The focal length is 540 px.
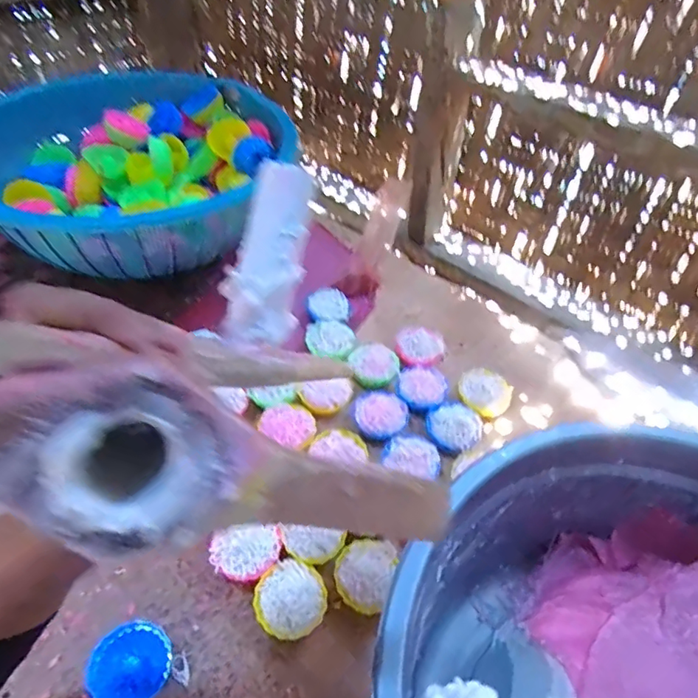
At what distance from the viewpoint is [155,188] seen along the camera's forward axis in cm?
74.2

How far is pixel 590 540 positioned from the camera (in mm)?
494

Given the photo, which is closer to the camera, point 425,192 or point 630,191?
point 630,191

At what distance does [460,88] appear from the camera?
2.450 feet

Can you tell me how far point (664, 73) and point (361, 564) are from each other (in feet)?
2.239

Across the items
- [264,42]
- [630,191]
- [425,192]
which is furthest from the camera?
[264,42]

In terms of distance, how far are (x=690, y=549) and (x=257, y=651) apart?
0.382 meters

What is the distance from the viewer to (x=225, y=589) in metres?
0.480

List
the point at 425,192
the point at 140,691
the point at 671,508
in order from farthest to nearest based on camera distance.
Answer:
1. the point at 425,192
2. the point at 671,508
3. the point at 140,691

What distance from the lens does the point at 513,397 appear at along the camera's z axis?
2.143ft

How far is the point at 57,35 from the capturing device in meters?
0.980

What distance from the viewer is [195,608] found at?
0.473m

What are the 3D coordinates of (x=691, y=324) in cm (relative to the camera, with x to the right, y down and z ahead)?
(48.0, -3.5, 75.4)

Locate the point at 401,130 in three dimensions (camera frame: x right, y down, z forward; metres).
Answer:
(0.090, -0.374, 0.921)

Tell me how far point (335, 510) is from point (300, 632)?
0.946ft

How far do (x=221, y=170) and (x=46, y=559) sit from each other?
62.3cm

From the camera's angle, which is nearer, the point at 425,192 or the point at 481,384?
the point at 481,384

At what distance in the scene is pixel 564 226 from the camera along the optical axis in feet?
2.708

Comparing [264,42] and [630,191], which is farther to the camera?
[264,42]

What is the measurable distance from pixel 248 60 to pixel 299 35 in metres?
0.151

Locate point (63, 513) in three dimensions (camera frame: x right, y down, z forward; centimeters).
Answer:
(-9.4, 5.4, 17.7)

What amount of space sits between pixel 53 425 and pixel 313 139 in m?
0.957

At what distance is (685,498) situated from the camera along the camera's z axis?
455mm
